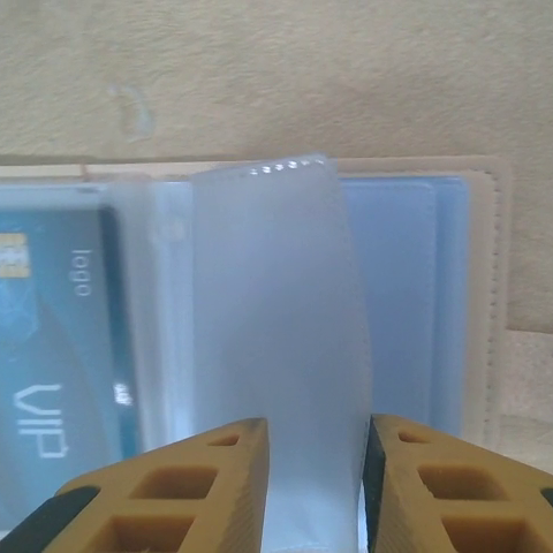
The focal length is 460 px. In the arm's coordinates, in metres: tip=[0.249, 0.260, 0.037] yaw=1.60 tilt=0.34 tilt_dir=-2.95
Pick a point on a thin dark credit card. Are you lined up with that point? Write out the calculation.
Thin dark credit card: pixel (44, 414)
Going straight down, the gripper lands at: (320, 430)
Error right in the picture ~ -0.075 m
Error up in the picture ~ -0.007 m (measured in the arm's xy plane; from this camera angle, the point appears above the landing spot)
Picture right, in the arm's axes = (cos(yaw), sin(yaw)) = (cos(1.60), sin(1.60)) = (-0.029, 1.000)
Picture up, in the arm's axes = (-sin(yaw), cos(yaw)) = (-1.000, -0.029)
Move = error right * picture right + error up * picture up = -0.075 * (-0.029, 1.000) + (-0.007) * (-1.000, -0.029) = (0.009, -0.075) m
Target = tip + move = (0.249, 0.260) + (0.009, -0.075) = (0.258, 0.185) m
Distance to move = sqrt(0.009**2 + (-0.075)**2) = 0.076 m
Lined up (within 0.02 m)? 0.076 >= 0.02, so no
